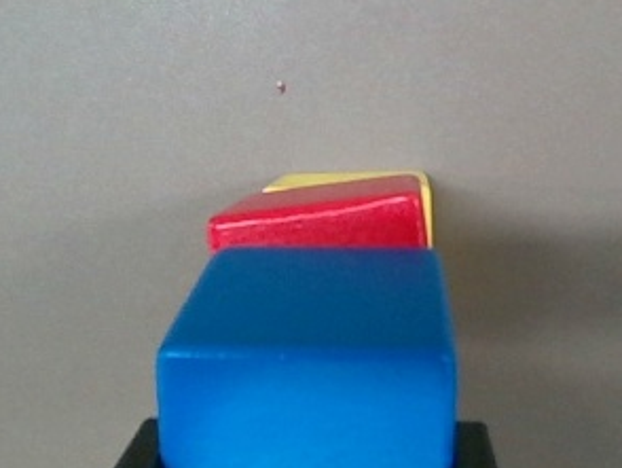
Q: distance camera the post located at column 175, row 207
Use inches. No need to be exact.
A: I can't tell, because I don't see any post.
